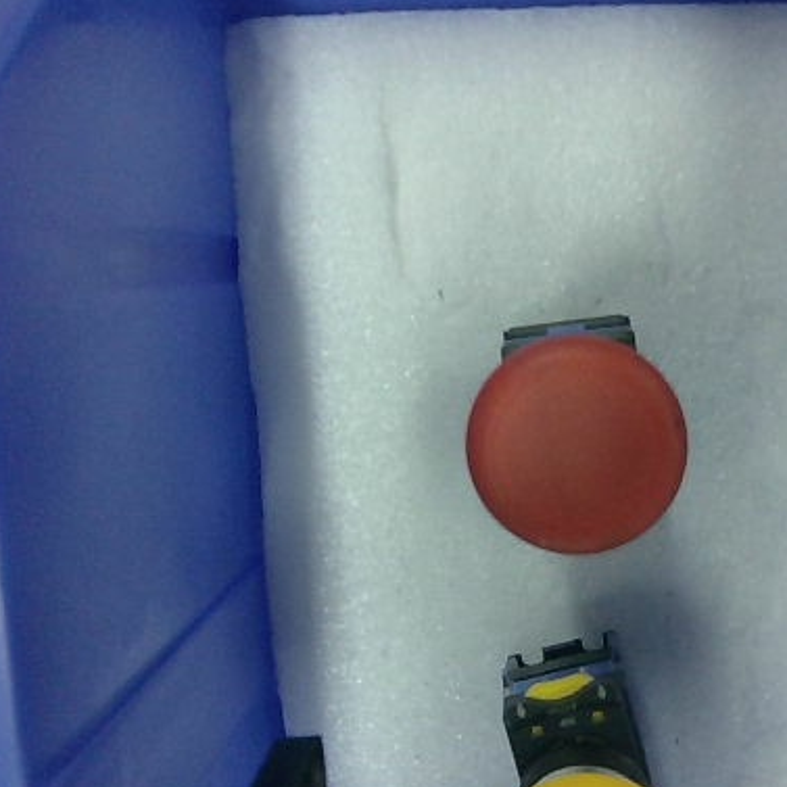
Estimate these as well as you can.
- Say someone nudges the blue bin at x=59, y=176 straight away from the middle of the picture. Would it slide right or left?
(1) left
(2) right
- 1
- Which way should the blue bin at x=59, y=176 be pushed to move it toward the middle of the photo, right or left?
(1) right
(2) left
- 1
